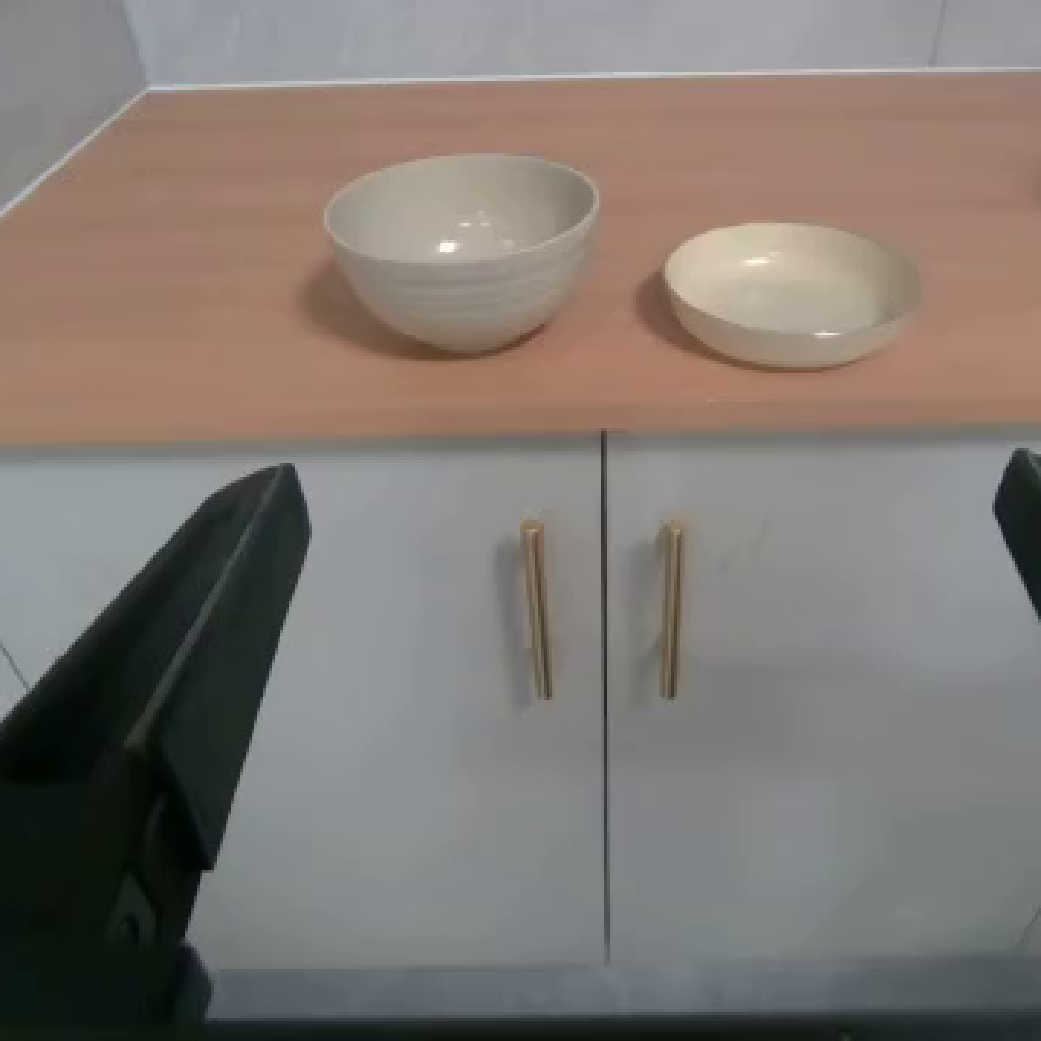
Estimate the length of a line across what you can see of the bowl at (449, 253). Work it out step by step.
Actual span ≈ 12.5 cm
Edge pixels: (336, 253), (591, 253)
Span in the image = 591 − 336 = 255 px
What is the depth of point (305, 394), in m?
0.481
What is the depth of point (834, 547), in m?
0.553
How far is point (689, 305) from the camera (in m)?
0.496
